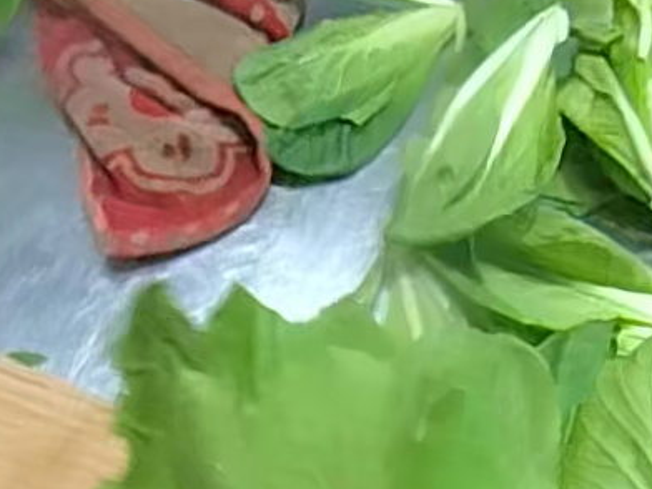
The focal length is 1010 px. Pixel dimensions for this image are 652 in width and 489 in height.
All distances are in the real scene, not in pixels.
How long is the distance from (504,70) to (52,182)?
0.842 ft

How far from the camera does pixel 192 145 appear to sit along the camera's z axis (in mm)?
572

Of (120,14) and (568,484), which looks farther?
(120,14)

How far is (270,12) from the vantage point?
0.59m

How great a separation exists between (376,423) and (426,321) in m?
0.20

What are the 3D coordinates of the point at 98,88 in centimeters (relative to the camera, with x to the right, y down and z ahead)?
(-12.3, -8.6, 57.9)

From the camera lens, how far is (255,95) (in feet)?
1.86

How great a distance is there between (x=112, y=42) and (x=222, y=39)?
0.07 metres

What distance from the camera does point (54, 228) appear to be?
0.57m

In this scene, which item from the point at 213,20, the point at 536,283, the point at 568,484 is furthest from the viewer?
the point at 213,20

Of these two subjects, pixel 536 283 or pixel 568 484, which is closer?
pixel 568 484

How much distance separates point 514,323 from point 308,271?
127 mm

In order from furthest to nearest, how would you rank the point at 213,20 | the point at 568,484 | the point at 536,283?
the point at 213,20 > the point at 536,283 > the point at 568,484

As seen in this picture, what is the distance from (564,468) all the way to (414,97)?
26.3cm

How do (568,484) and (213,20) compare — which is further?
(213,20)

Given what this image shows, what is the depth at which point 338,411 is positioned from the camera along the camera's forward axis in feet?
1.02

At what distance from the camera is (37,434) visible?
0.50 metres

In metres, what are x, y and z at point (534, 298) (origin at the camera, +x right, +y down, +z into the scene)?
(0.109, 0.028, 0.520)

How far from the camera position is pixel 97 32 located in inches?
23.90

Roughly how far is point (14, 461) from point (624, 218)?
0.34m

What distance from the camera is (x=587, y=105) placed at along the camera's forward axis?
1.730 feet

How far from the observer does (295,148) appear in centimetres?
56.8

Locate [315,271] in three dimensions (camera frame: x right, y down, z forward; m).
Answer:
(-0.005, 0.015, 0.555)
